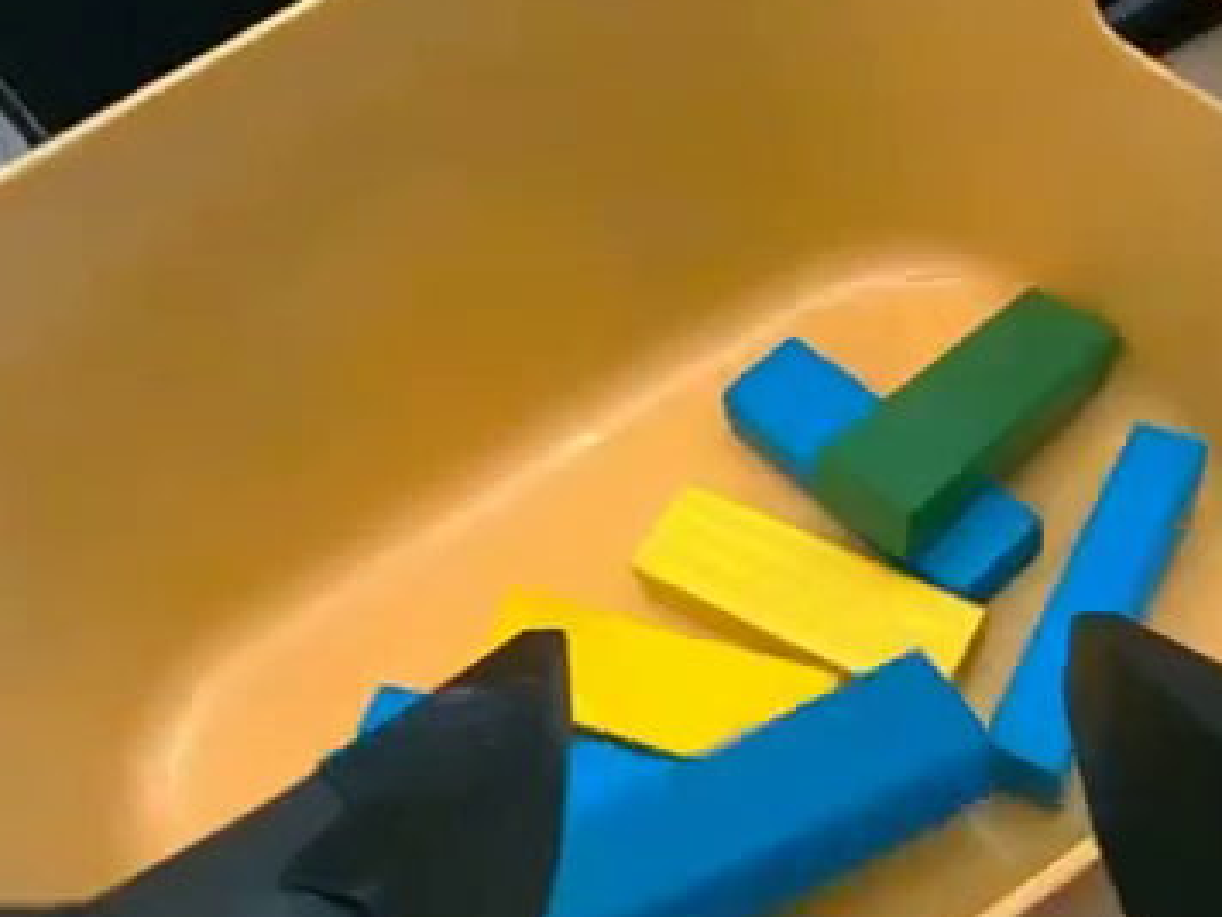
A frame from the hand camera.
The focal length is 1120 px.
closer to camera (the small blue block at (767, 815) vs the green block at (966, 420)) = small blue block
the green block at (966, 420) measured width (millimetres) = 27
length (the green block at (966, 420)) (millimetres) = 71
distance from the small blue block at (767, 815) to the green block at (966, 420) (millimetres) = 94
